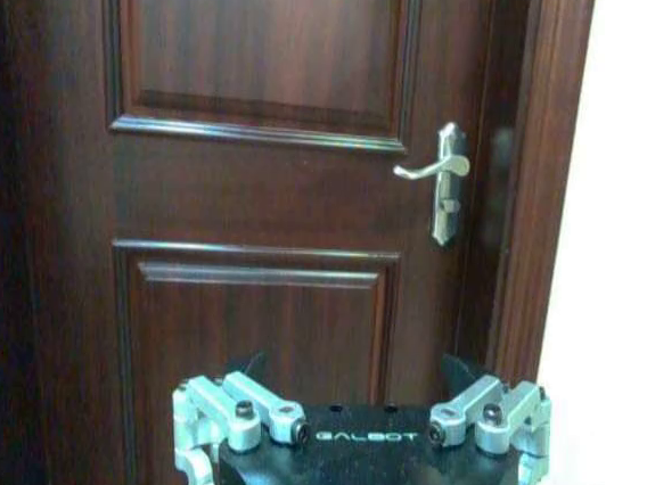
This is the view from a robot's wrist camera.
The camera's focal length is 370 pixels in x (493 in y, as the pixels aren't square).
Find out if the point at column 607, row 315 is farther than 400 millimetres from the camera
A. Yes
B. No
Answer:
A
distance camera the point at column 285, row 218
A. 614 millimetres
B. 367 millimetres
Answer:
A
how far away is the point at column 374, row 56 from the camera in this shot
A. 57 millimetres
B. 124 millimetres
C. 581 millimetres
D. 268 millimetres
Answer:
C
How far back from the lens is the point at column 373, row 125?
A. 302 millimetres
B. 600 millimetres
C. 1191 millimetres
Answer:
B
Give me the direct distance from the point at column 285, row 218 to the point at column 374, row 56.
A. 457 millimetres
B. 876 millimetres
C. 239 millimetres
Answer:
C
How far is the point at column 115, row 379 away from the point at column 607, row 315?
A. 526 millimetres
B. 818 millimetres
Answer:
B
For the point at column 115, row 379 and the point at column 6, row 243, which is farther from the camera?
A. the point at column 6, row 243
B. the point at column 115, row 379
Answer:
B
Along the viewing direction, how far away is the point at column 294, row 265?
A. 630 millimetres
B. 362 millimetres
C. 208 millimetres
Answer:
A
